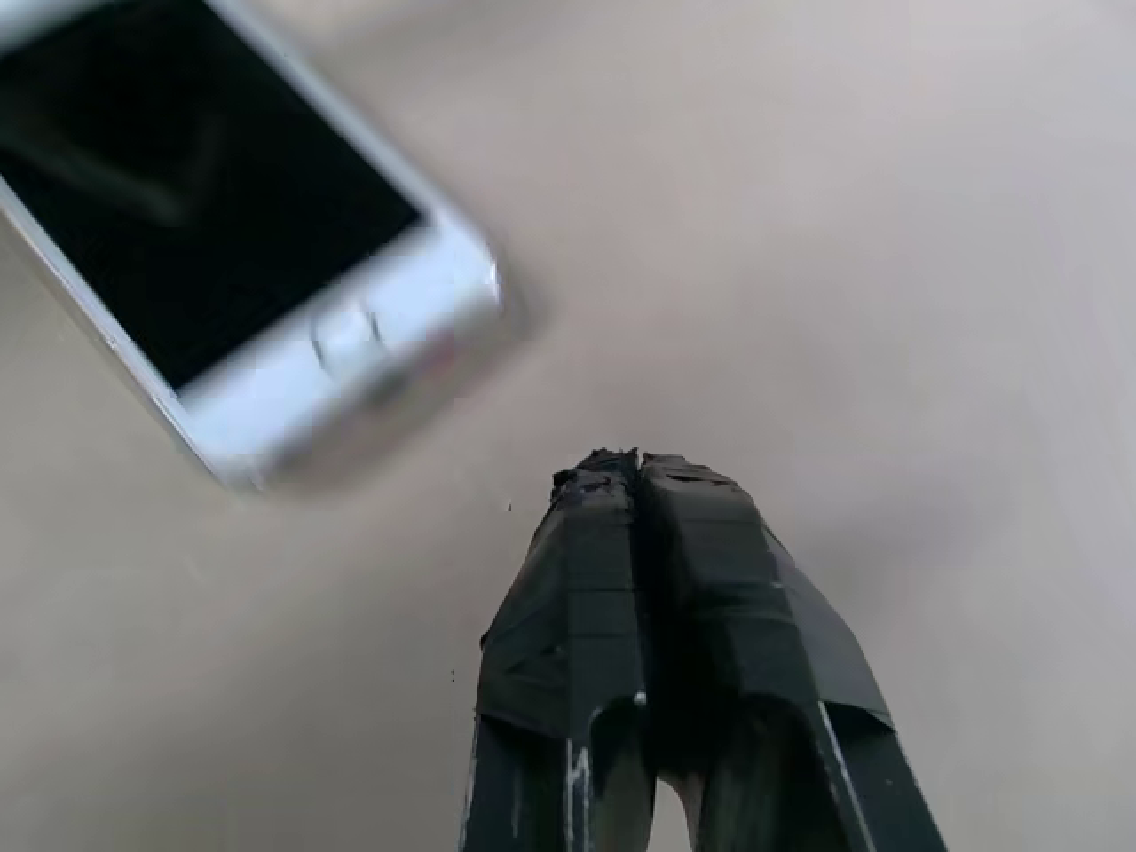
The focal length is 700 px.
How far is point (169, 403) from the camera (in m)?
0.112
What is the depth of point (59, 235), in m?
0.120
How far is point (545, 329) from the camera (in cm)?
12.9
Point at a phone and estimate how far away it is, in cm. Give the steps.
Position in the image: (306, 293)
Edges: (73, 303), (332, 90)
Span in the image = √((332 − 73)² + (303 − 90)²) = 335 px
True span ≈ 6.1 cm
Depth = focal length × true span / span in the image = 700 × 6.1 / 335 = 12.7 cm
